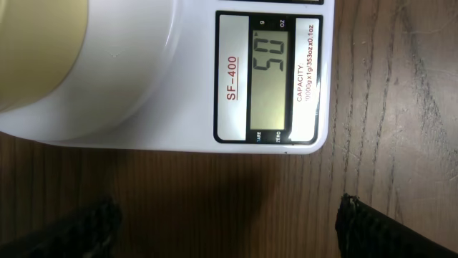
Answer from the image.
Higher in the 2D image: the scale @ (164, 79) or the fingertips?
the scale @ (164, 79)
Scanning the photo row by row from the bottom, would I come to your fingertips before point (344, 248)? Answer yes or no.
no
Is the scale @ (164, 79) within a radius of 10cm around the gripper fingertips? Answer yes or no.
yes
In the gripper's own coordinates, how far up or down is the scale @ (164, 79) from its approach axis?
up by 4.2cm
